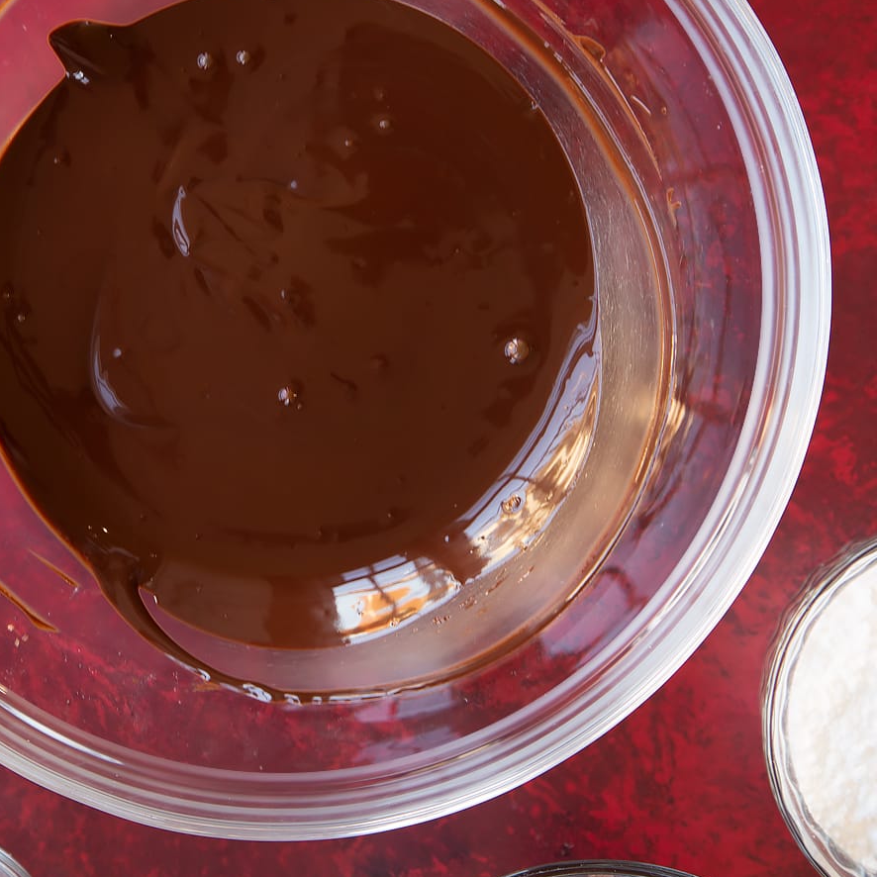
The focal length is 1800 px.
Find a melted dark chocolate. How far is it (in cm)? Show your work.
Location: (275, 301)
Endpoints: (137, 622), (398, 7)
Size in the image = sqrt((398 - 137)^2 + (622 - 7)^2) = 668 px
Real size ≈ 14.5 cm
Distance = focal length * real size / size in the image = 1800 * 14.5 / 668 = 39.1 cm
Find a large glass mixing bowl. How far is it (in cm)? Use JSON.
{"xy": [553, 530], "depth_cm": 40.1}
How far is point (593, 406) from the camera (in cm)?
40.0
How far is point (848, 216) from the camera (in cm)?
40.1
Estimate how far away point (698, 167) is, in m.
0.396
